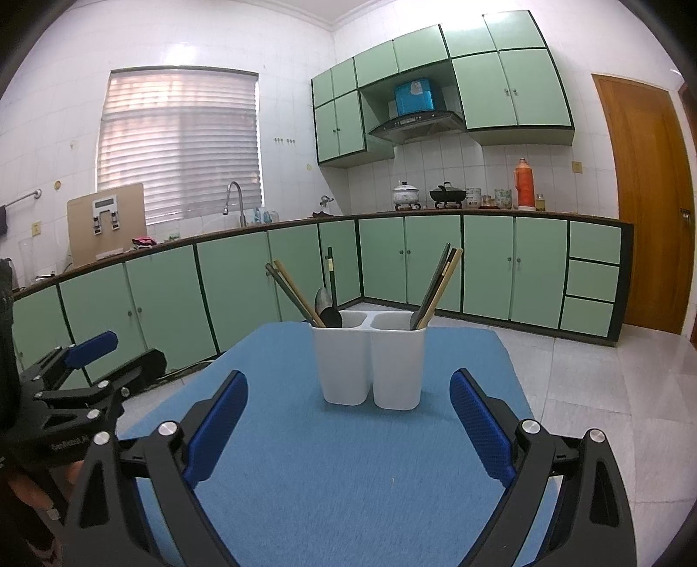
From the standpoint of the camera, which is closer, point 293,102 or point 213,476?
point 213,476

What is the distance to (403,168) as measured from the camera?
7.831ft

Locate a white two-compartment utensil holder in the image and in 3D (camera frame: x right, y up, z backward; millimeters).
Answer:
(370, 360), at (29, -81, -338)

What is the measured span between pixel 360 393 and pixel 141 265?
1383 mm

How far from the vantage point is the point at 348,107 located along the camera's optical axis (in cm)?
205.7

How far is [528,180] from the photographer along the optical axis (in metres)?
1.290

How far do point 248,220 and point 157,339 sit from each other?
4.161ft

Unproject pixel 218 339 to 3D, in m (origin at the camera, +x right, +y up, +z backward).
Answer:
(-0.804, -0.259, -1.511)

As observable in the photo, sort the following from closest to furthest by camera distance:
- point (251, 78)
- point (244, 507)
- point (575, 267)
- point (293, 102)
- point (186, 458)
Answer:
point (186, 458) < point (244, 507) < point (575, 267) < point (251, 78) < point (293, 102)

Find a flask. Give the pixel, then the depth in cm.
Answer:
[525, 183], 130.6 cm

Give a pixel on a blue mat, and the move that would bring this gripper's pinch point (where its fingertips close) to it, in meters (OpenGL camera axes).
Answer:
(349, 458), offset (0.000, -0.149, -0.140)

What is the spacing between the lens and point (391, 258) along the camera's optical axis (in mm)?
2143

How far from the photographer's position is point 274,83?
1962 mm

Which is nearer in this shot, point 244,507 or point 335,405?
point 244,507

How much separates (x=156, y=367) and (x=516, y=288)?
6.007 ft

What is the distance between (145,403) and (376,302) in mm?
1992

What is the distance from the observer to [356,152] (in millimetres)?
2197

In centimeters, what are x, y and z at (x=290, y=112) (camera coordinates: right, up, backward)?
(-58.1, 185.6, -218.2)

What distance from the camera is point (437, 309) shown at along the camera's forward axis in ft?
6.494

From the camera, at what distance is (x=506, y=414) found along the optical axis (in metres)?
0.073
